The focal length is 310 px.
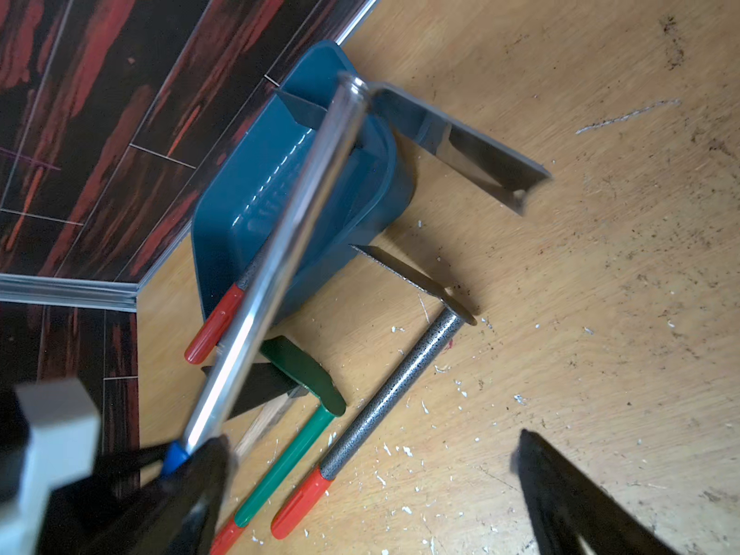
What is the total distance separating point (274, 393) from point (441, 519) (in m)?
0.202

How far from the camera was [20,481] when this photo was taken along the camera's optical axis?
0.114 metres

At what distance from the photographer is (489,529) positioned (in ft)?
0.861

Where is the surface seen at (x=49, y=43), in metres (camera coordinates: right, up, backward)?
(-0.391, 0.265, -0.368)

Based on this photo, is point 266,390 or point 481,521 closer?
point 481,521

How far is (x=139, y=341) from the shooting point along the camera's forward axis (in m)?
0.747

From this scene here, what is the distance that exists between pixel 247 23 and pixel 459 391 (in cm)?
51.9

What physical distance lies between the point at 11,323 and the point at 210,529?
3.073 ft

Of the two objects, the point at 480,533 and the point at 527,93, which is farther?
the point at 527,93

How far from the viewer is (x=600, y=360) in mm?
237

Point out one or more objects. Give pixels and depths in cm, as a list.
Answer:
- storage box (252, 230): 52.0 cm

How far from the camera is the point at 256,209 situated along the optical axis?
20.50 inches

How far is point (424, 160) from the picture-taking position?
1.149 feet

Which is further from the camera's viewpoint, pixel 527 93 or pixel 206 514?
pixel 527 93

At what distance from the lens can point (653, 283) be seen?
0.739 ft

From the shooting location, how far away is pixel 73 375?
700 millimetres

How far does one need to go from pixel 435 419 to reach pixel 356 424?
8.2 cm

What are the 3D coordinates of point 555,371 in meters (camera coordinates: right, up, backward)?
(0.148, -0.070, -0.251)
